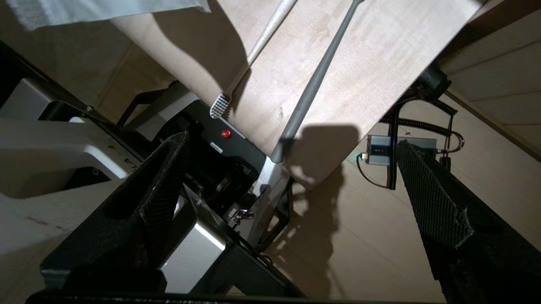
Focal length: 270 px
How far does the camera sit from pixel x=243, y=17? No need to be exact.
25cm
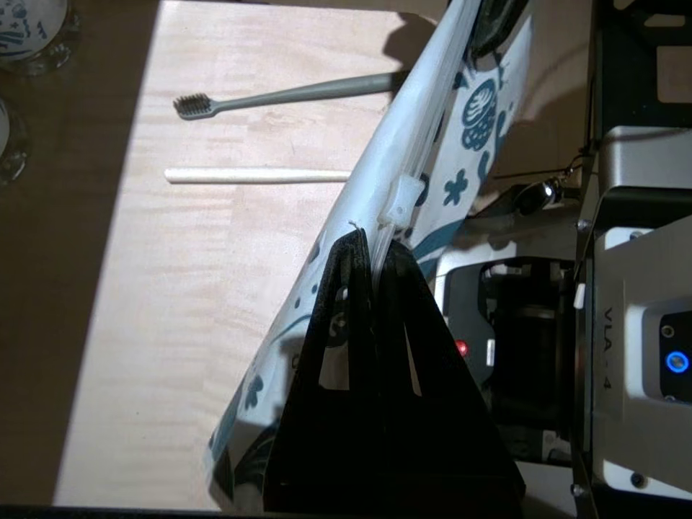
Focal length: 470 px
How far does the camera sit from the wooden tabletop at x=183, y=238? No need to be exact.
29cm
